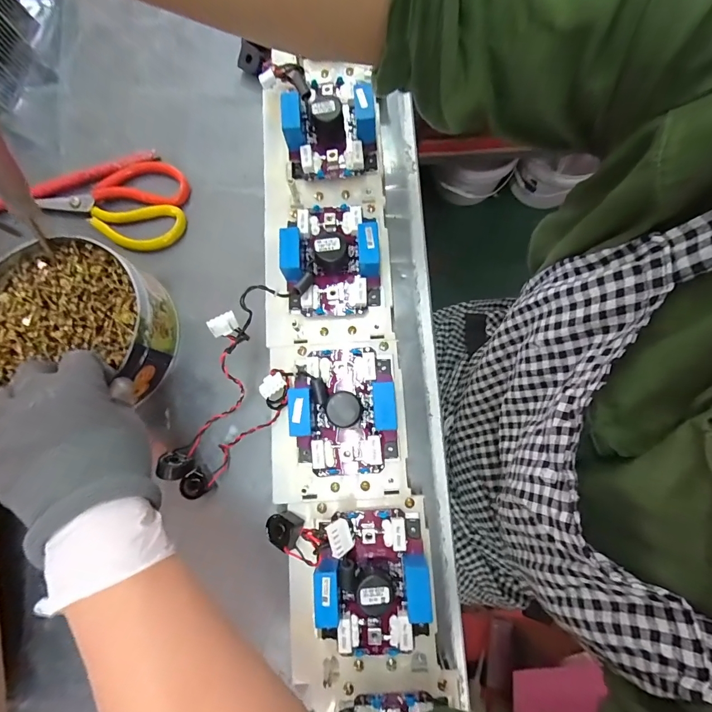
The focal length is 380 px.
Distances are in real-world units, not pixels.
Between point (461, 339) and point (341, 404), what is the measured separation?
0.916 ft

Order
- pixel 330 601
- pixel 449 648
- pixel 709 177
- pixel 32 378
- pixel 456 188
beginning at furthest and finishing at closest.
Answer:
pixel 456 188
pixel 449 648
pixel 330 601
pixel 32 378
pixel 709 177

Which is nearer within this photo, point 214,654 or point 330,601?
point 214,654

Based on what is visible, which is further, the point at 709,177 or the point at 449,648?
the point at 449,648

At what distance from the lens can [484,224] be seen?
1196 mm

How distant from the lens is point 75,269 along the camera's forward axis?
32.0 centimetres

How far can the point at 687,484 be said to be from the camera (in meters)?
0.16

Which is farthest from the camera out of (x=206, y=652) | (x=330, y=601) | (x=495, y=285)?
(x=495, y=285)

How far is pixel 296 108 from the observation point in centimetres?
32.7

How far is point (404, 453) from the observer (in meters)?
0.31

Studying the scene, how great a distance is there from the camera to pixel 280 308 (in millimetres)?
337

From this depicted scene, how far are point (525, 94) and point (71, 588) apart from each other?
34.4 centimetres

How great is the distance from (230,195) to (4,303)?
0.707 feet

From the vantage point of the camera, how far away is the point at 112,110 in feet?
1.31

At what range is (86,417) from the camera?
0.23 metres

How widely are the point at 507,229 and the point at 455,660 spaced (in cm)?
116.1

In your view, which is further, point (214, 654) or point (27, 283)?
point (27, 283)

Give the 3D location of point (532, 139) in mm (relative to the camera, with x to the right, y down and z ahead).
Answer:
(113, -139, 245)

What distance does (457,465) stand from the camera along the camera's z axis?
37.3cm

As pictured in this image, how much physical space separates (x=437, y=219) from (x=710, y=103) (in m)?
1.11

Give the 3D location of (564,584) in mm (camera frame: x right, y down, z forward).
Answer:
(111, 121, 202)

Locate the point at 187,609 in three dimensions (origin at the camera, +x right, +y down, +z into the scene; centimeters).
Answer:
(-9.1, 13.7, 20.6)

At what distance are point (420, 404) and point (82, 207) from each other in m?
0.38
